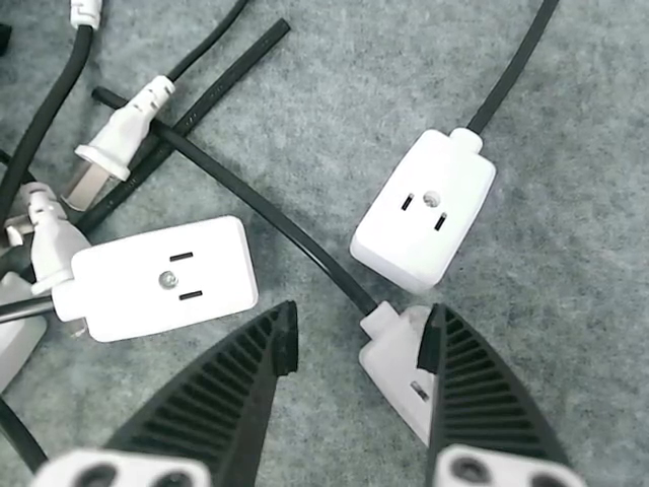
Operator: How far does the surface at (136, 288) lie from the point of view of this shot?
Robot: 13.6 centimeters
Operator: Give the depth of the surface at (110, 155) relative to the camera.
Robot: 14.8 centimeters
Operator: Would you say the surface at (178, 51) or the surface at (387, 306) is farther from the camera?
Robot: the surface at (178, 51)
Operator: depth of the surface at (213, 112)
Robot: 17.1 centimeters
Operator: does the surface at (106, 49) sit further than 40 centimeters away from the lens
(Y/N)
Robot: N
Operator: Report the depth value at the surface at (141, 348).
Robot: 15.7 centimeters
